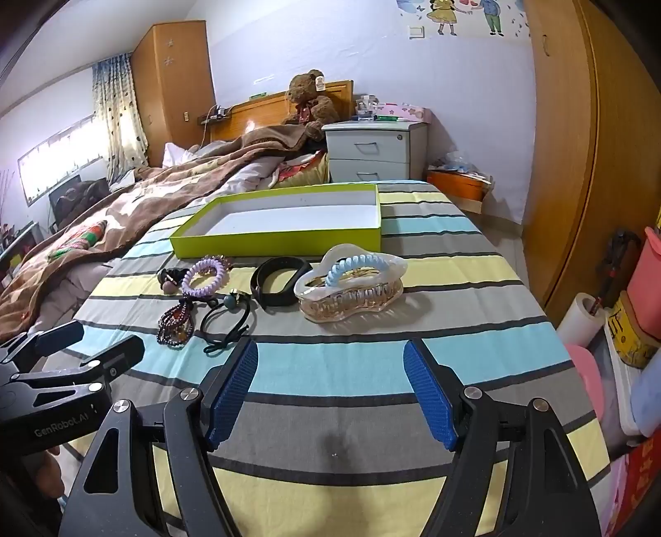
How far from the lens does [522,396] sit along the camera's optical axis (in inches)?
4.74

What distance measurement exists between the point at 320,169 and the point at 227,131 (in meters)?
1.332

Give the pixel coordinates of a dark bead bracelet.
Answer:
[176, 324]

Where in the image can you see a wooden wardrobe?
(587, 145)

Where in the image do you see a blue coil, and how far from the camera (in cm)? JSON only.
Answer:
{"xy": [355, 263], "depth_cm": 17.7}

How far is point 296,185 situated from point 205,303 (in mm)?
900

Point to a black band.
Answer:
(278, 281)

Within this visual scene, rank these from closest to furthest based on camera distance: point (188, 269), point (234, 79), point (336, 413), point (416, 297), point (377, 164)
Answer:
1. point (336, 413)
2. point (416, 297)
3. point (188, 269)
4. point (377, 164)
5. point (234, 79)

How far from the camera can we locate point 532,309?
0.176 metres

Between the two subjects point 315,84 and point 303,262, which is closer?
point 303,262

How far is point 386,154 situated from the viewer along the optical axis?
95.3cm

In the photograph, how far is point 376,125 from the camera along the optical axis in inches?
35.73

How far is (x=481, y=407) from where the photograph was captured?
0.207ft

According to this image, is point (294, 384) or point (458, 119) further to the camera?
point (458, 119)

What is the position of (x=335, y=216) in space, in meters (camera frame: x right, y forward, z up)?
(0.009, 0.353, 0.087)

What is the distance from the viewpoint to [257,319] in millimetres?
210

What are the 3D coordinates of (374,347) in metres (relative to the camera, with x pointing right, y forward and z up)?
(0.033, 0.177, -0.050)

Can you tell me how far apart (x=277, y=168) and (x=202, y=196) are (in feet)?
1.272

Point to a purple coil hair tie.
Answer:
(203, 274)

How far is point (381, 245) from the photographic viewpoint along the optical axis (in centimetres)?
28.6

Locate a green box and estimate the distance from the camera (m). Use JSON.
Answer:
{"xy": [273, 242], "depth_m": 0.272}

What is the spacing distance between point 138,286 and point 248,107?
1915 millimetres

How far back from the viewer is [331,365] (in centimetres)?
16.9
